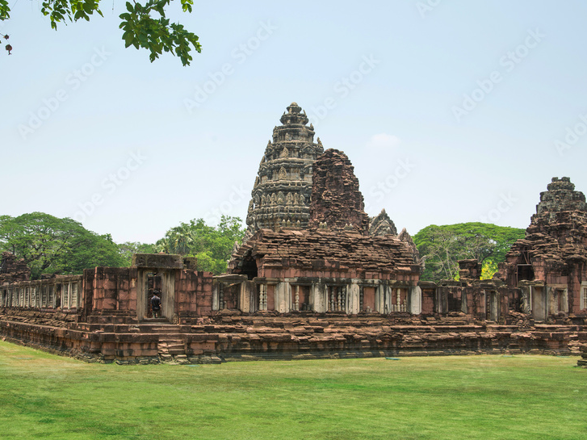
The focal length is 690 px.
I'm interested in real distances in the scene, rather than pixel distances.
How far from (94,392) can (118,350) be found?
554cm

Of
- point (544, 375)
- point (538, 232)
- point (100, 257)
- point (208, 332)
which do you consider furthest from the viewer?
point (100, 257)

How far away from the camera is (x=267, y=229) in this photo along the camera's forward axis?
22.2 meters

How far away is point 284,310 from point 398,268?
4.65 metres

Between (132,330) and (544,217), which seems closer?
(132,330)

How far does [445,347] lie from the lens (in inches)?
887

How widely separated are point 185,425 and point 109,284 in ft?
32.7

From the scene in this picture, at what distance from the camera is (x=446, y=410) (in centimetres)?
955

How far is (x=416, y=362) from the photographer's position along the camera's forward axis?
1852 centimetres

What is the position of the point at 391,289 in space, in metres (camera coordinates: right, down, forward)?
(3.29, 2.35, 23.43)

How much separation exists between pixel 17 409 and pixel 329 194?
21629mm

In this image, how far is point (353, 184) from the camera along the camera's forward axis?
1167 inches

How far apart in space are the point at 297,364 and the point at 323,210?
12.9 metres

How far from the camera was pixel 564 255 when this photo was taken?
3251 centimetres

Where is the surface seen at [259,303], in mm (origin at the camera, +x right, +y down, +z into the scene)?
(-1036, 2561, 21059)

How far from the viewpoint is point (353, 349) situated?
20.5 meters

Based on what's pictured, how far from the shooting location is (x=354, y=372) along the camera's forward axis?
596 inches

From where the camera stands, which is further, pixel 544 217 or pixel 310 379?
pixel 544 217

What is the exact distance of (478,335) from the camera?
23.4m

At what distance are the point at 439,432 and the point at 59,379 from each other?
7159 millimetres

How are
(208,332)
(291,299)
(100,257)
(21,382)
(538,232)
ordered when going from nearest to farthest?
(21,382)
(208,332)
(291,299)
(538,232)
(100,257)

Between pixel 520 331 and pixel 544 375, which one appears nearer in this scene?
pixel 544 375

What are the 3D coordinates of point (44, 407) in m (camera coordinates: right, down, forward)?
(-3.23, 2.43, 8.87)
